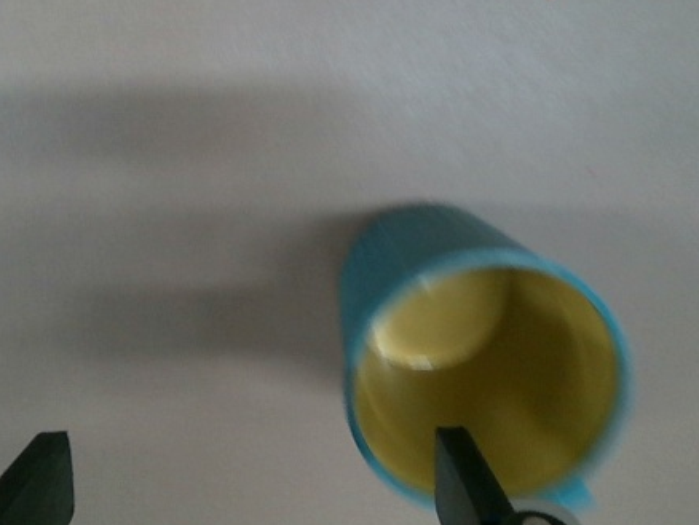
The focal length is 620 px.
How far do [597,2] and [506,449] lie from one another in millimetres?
174

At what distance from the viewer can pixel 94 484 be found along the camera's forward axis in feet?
0.938

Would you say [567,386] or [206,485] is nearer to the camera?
[567,386]

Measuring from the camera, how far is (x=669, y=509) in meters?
0.305

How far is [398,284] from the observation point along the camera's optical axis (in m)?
0.189

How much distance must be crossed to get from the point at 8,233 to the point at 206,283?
0.088 meters

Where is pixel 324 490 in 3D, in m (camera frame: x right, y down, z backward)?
(-0.012, 0.105, -0.293)

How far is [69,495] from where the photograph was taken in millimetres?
147

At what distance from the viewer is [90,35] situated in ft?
0.766

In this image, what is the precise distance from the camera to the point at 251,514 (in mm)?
294

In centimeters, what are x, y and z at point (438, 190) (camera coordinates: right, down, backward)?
(3.6, -3.0, -25.9)

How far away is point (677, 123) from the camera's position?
0.258 metres

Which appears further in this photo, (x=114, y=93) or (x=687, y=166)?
(x=687, y=166)

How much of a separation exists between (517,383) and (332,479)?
0.324 feet

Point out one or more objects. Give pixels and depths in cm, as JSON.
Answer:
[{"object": "cup", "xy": [482, 366], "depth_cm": 26.9}]

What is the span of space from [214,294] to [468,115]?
0.130 metres

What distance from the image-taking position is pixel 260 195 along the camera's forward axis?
255 millimetres

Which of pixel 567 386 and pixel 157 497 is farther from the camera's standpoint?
pixel 157 497
